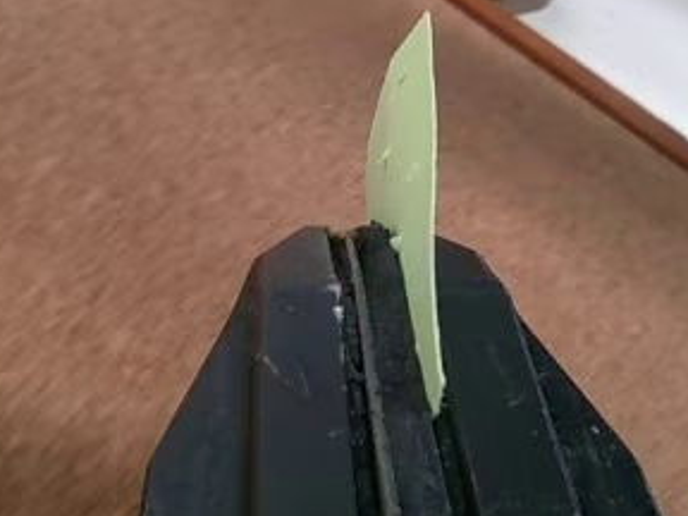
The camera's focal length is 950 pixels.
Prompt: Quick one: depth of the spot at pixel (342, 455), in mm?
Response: 63 millimetres.

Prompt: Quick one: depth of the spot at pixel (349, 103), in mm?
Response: 233 millimetres.

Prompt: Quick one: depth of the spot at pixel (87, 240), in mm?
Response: 158 millimetres.

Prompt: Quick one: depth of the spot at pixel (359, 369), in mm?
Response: 70 millimetres.

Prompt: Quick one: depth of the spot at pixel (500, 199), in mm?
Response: 239 millimetres.

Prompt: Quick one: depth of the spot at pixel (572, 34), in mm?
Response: 373 millimetres.

